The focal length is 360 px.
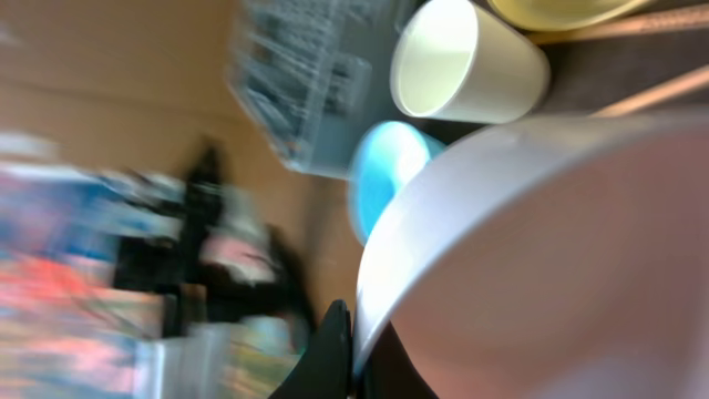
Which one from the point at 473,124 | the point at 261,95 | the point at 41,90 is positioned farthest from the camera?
the point at 41,90

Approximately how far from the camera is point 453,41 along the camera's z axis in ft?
0.81

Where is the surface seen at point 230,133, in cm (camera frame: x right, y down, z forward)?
(-33.5, -17.9, 100.0)

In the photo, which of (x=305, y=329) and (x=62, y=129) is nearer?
(x=305, y=329)

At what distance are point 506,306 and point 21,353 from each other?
1.26 m

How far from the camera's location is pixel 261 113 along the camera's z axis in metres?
0.57

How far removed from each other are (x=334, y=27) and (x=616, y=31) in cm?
21.9

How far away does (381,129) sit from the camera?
336mm

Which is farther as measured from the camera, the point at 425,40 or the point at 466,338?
the point at 425,40

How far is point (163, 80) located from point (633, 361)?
1004mm

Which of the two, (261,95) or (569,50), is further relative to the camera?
(261,95)

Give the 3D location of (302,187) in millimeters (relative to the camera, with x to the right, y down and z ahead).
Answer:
(-83, -17, 622)

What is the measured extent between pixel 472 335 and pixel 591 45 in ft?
0.65

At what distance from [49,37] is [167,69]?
0.754ft

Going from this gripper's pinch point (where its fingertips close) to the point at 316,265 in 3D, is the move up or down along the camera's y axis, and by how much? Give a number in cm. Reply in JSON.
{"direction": "down", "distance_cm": 6.9}

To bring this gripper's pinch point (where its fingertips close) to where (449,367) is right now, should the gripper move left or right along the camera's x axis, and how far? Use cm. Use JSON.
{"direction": "right", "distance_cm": 3.6}

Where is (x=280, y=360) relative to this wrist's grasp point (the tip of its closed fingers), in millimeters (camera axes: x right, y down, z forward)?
(-109, 217, 459)

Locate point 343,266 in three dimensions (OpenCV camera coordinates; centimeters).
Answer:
(-1.0, 9.1, 47.8)

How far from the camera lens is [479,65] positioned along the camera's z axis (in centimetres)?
20.3

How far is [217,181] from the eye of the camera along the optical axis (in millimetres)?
444

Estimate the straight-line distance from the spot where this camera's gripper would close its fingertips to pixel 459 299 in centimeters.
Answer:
5.1

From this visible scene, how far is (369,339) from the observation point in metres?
0.07

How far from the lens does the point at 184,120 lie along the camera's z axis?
3.088 ft

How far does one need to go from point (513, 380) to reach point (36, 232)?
3.921ft

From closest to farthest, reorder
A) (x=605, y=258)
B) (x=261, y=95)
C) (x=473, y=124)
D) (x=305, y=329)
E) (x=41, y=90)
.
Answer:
(x=605, y=258) < (x=473, y=124) < (x=305, y=329) < (x=261, y=95) < (x=41, y=90)

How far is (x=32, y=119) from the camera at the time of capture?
0.82 m

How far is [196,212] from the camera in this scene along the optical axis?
43.0 centimetres
